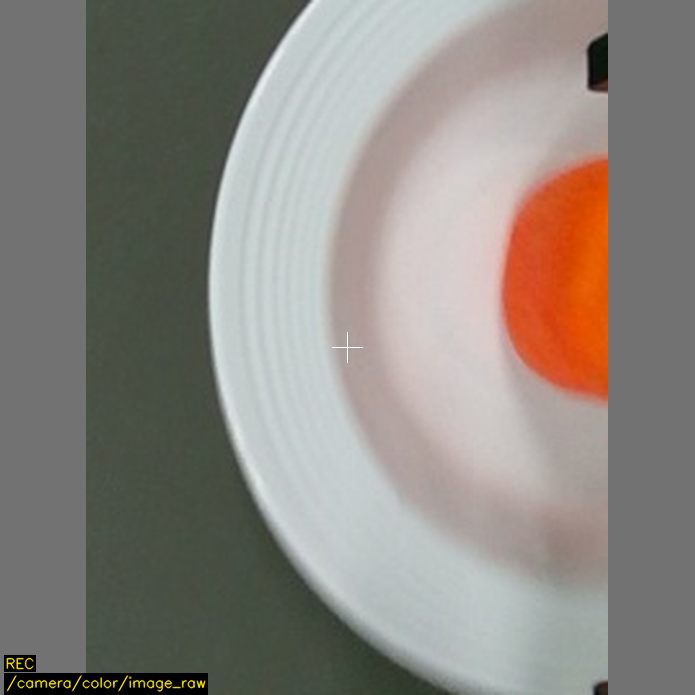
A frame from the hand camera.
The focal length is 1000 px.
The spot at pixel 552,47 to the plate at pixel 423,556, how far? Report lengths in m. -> 0.142 m
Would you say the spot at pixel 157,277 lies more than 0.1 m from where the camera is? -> yes
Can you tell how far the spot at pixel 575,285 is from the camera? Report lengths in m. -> 0.250 m
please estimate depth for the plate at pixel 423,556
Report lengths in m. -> 0.266 m
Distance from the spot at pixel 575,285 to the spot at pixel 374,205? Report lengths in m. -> 0.058 m
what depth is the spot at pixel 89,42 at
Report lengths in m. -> 0.267 m
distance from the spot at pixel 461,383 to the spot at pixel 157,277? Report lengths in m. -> 0.090 m
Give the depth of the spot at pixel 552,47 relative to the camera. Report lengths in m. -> 0.275 m
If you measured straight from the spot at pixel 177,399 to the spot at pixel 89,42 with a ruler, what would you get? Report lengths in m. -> 0.101 m
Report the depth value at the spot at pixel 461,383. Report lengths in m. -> 0.285 m
